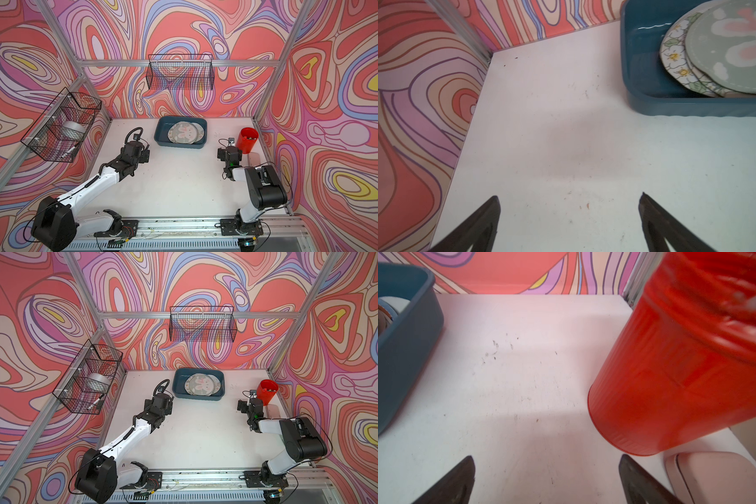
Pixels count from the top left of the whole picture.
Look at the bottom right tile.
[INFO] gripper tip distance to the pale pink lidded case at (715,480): 16 centimetres
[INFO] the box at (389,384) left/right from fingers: Left 16 centimetres
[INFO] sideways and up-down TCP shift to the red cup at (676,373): Right 7 centimetres, up 5 centimetres
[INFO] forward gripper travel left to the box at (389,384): 7 centimetres
